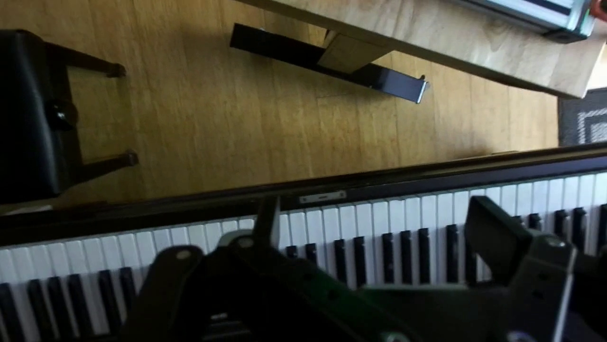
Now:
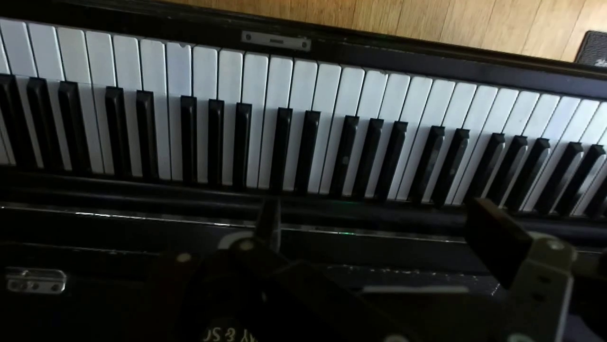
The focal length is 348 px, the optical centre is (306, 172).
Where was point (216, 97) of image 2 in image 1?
[291, 244]
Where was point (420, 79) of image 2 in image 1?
[427, 197]
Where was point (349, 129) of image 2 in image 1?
[387, 243]
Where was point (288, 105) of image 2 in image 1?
[340, 237]
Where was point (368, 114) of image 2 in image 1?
[398, 229]
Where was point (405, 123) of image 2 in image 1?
[426, 229]
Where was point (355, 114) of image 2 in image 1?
[389, 231]
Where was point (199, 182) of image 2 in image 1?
hidden
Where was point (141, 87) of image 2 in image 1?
hidden
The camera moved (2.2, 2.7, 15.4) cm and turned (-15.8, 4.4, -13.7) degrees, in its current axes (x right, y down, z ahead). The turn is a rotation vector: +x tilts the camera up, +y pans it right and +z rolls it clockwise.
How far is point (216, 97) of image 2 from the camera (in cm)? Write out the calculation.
In image 1: (291, 244)
Lens distortion: small
Corrected for the turn = (291, 244) rotated by (15.8, -4.4, 13.7) degrees = (260, 139)
Disparity in x = 260 - 216 = 44 px
Pixels from centre = 260 - 306 = -46 px
Depth = (focal length * move right - pixels from centre * move ahead) / disparity = (348 * 2.2 - (-46) * 15.4) / 44 = (765.6 - (-708.4)) / 44 = 1474 / 44 = 33.5 cm
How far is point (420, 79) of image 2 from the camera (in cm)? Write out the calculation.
In image 1: (427, 197)
Lens distortion: small
Corrected for the turn = (427, 197) rotated by (15.8, -4.4, 13.7) degrees = (401, 126)
Disparity in y = 126 - 79 = 47 px
Pixels from centre = 126 - 172 = -46 px
Depth = (focal length * move down - pixels from centre * move ahead) / disparity = (348 * 2.7 - (-46) * 15.4) / 47 = (939.6 - (-708.4)) / 47 = 1648 / 47 = 35.1 cm
